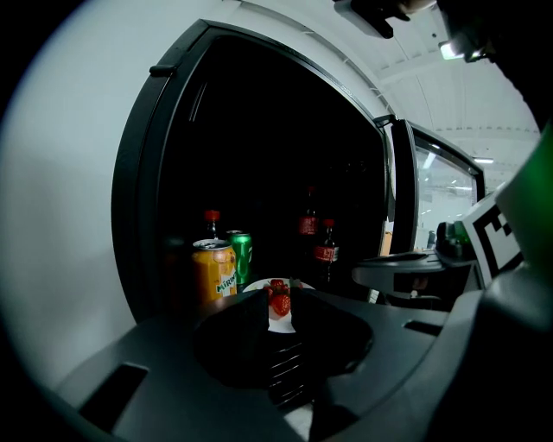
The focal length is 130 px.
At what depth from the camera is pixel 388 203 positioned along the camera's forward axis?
22.5 cm

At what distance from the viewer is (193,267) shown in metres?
0.138

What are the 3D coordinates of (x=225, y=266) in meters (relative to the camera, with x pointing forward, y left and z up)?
(0.152, 0.067, -0.056)

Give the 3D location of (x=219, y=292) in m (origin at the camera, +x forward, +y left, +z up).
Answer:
(0.147, 0.074, -0.090)

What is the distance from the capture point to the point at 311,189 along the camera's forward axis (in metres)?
0.326

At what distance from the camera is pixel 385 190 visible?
0.213m

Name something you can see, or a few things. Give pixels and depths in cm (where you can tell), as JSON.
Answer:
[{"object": "green can", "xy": [243, 256], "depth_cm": 26.3}, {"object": "cola bottles", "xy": [326, 251], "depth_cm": 26.9}, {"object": "fridge", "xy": [143, 173]}]

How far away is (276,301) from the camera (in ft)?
0.614

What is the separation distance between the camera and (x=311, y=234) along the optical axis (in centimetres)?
31.4

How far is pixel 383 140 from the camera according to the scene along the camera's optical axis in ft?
0.661

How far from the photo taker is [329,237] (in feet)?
0.933
